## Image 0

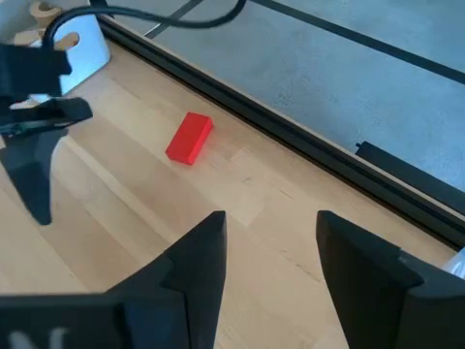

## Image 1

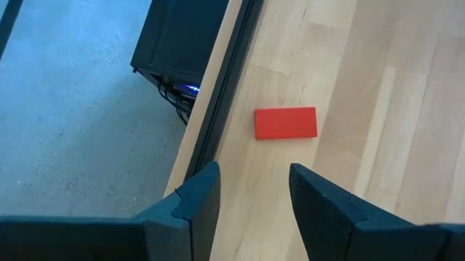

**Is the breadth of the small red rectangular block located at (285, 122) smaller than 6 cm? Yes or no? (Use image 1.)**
yes

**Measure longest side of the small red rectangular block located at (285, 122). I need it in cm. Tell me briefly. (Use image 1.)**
That's around 6.1 cm.

